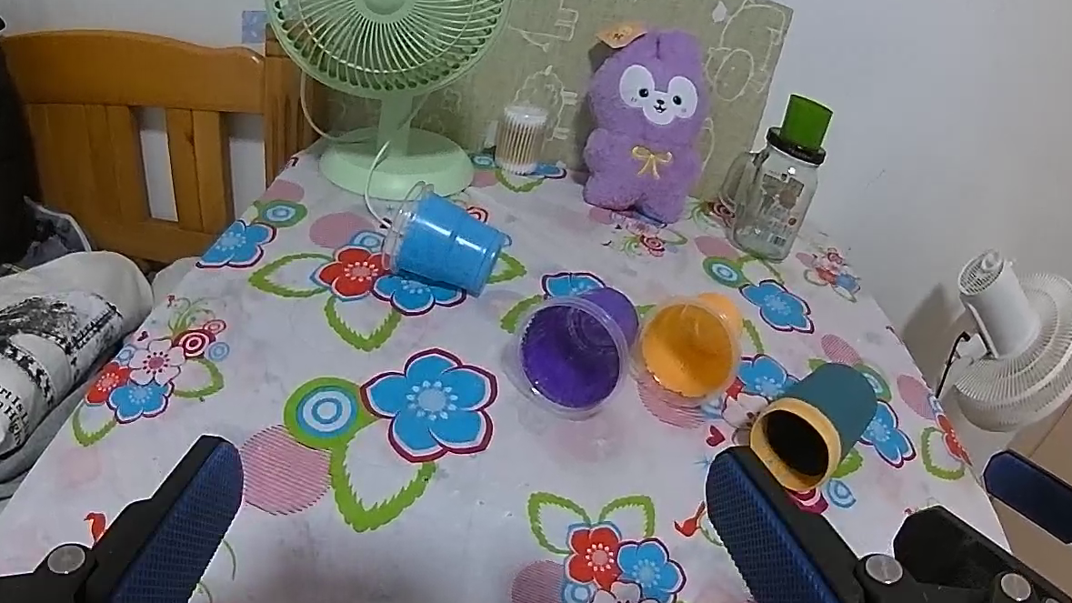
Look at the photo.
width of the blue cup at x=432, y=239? 8.5 cm
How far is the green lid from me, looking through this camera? 49.9 cm
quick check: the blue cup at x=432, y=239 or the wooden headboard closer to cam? the blue cup
